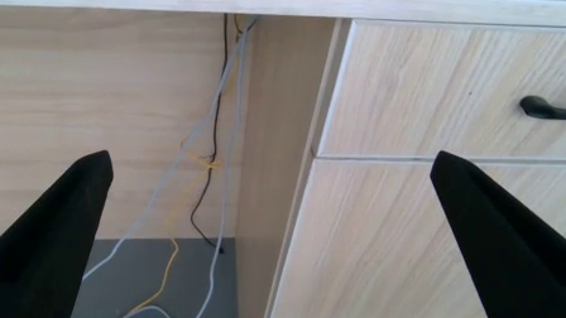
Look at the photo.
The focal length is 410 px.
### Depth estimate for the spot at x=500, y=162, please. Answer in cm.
about 44.1 centimeters

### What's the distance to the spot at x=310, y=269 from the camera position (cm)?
about 50.2 centimeters

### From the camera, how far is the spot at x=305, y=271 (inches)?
about 19.9 inches

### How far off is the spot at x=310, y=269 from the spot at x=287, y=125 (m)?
about 0.178 meters

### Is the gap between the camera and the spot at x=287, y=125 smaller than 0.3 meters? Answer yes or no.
no

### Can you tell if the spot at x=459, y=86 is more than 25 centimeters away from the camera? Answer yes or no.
yes

